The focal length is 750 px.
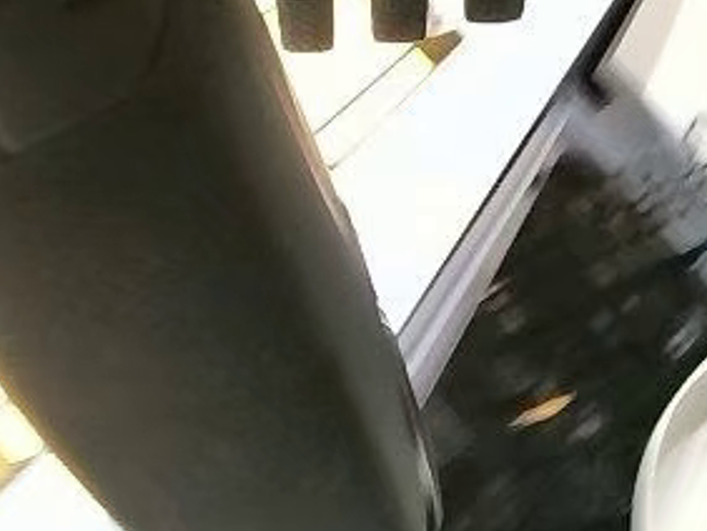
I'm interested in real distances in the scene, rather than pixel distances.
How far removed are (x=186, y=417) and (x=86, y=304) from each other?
0.01m

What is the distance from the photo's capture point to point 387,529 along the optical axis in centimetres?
8.8

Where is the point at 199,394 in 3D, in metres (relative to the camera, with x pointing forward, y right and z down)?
(0.067, -0.013, 0.011)

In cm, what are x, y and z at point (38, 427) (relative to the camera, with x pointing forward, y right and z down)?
(6.9, -2.8, 1.4)

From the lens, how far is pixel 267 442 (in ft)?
0.24

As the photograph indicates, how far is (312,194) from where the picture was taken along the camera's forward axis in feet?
0.22

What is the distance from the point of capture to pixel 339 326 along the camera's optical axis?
0.07 meters

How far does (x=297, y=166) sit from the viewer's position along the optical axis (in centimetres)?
6.3

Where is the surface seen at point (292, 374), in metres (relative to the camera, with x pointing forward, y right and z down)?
(0.069, -0.005, 0.009)

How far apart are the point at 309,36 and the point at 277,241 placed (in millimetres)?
116

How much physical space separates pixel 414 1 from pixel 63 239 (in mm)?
134

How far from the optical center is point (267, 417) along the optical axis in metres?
0.07

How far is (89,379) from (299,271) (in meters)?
0.02

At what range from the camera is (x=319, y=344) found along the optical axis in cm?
6.9

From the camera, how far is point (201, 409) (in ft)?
0.23

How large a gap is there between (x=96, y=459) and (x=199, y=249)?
0.03 meters

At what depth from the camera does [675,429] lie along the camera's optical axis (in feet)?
1.13
